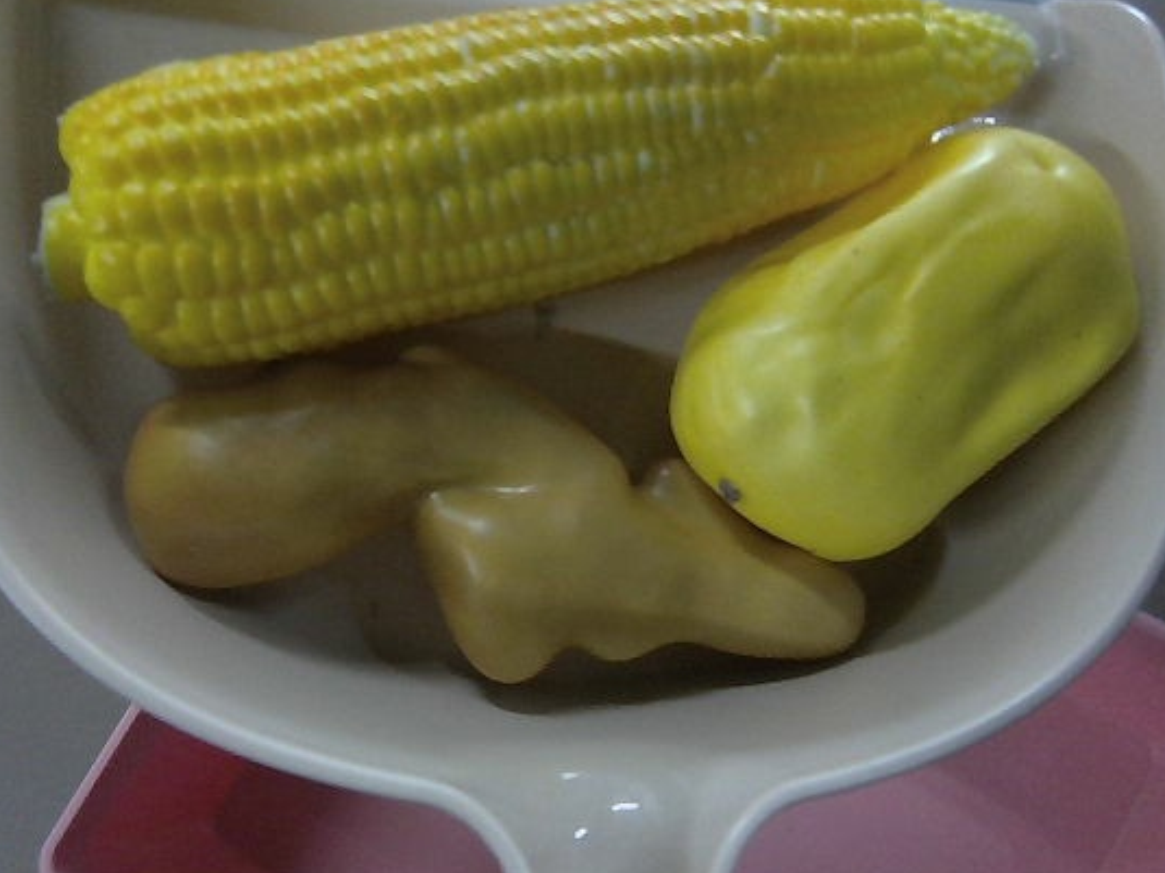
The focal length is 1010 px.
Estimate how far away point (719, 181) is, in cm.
18.2
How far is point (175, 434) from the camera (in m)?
0.176
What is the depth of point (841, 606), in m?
0.195
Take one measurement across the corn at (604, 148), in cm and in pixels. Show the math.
True span ≈ 18.8 cm
Endpoints: (41, 239), (1022, 82)
Span in the image = sqrt((1022 - 41)^2 + (239 - 82)^2) = 993 px
